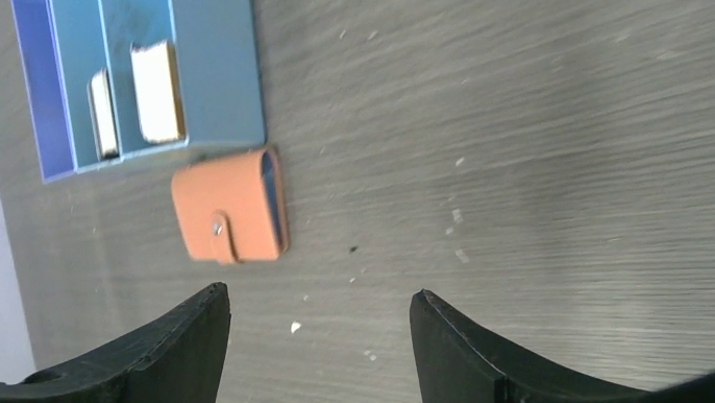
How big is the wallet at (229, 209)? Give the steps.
Actual span ≈ 7.8 cm
Edges: (222, 158), (237, 262)
Apparent span = √((237 − 222)² + (262 − 158)²) = 105 px
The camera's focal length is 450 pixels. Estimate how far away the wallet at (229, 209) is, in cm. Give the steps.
Depth = focal length × actual span / apparent span = 450 × 7.8 / 105 = 33.4 cm
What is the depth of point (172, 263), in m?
0.42
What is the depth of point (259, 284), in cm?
35.4
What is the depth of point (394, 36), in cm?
25.2
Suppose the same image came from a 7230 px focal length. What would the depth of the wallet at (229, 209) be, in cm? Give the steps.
Depth = focal length × actual span / apparent span = 7230 × 7.8 / 105 = 537.1 cm
